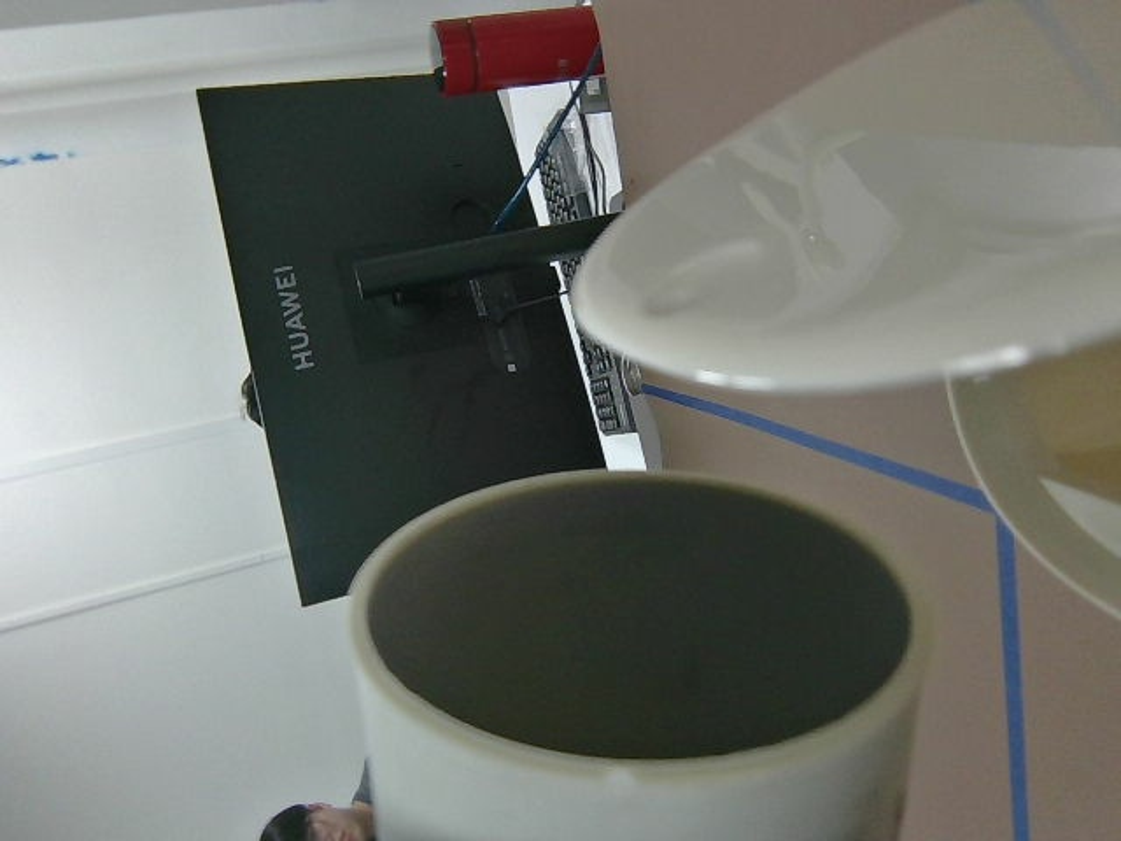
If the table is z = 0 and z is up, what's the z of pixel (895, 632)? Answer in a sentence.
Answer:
Measured up from the table, pixel (895, 632) is at 7.3 in.
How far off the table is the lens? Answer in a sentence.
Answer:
The lens's height over the table is 10.8 in.
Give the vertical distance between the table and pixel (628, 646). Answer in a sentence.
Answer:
Measured up from the table, pixel (628, 646) is at 9.2 in.
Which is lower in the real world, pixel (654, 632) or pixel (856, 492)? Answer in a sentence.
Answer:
The one that's lower is pixel (856, 492).
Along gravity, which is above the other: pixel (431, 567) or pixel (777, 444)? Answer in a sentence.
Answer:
Of pixel (431, 567) and pixel (777, 444), pixel (431, 567) is higher.
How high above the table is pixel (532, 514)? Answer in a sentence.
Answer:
Relative to the table, the height of pixel (532, 514) is 9.7 in.
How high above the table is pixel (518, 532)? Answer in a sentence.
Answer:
Measured up from the table, pixel (518, 532) is at 9.8 in.
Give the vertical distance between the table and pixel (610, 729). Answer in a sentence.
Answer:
Pixel (610, 729) is 9.5 in above the table.
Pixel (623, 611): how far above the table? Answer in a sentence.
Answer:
Pixel (623, 611) is 9.2 in above the table.
